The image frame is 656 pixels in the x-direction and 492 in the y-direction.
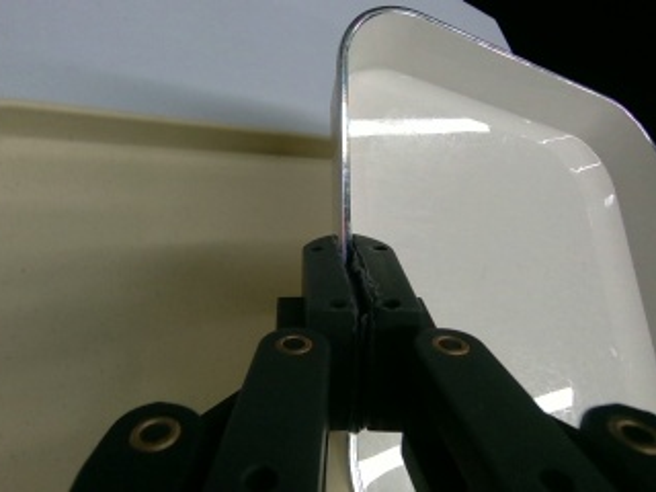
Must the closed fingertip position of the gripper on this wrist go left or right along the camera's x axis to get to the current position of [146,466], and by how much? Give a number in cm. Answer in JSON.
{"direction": "left", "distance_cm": 2.5}

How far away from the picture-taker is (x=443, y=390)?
62 mm

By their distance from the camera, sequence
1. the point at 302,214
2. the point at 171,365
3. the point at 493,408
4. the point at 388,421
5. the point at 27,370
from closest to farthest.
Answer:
the point at 493,408, the point at 388,421, the point at 27,370, the point at 171,365, the point at 302,214

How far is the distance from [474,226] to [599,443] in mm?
118

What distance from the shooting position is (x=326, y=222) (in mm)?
230

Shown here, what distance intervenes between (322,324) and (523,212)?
0.13m

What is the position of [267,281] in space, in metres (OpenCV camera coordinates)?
(-0.026, 0.015, 0.191)

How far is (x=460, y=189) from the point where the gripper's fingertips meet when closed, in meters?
0.08

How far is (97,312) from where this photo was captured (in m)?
0.14

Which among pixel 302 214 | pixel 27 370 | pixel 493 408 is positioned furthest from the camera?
pixel 302 214

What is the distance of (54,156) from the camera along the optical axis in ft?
0.50

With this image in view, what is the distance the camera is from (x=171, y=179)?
181mm

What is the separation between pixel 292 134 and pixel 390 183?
0.09 metres

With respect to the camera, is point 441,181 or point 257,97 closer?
point 441,181

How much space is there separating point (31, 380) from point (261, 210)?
0.11 meters

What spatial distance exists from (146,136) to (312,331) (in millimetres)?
134

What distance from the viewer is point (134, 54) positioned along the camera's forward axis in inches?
7.90

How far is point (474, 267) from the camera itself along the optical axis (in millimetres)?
163

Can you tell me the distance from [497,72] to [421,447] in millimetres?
157

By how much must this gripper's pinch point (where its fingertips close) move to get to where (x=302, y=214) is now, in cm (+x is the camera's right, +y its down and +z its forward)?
(-1.7, -2.3, 10.7)

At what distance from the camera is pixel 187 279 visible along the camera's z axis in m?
0.17

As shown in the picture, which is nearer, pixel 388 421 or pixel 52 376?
pixel 388 421

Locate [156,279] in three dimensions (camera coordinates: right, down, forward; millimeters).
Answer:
(-63, 12, 160)

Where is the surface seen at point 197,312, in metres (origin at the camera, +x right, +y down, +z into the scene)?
(-0.049, 0.025, 0.165)

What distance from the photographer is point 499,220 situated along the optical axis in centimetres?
17.6

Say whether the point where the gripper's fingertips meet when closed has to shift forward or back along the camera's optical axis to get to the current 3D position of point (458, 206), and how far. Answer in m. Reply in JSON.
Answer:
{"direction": "forward", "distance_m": 0.053}
